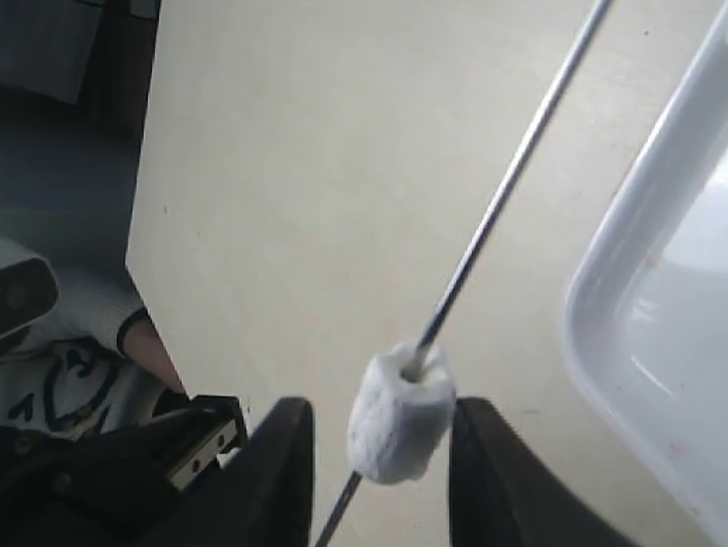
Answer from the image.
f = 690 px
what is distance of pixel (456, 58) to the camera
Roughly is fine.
Pixel (456, 58) sits about 12 inches away.
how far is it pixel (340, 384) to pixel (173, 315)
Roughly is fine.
I'd say 12 inches.
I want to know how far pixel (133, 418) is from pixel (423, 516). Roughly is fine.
~37 inches
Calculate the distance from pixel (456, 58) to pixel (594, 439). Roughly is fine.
About 7 inches apart.
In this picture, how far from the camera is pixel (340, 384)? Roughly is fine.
Around 15 inches.
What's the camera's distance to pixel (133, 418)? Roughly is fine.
The depth is 45 inches.
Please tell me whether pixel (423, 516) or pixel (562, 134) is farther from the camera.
Pixel (423, 516) lies farther out.
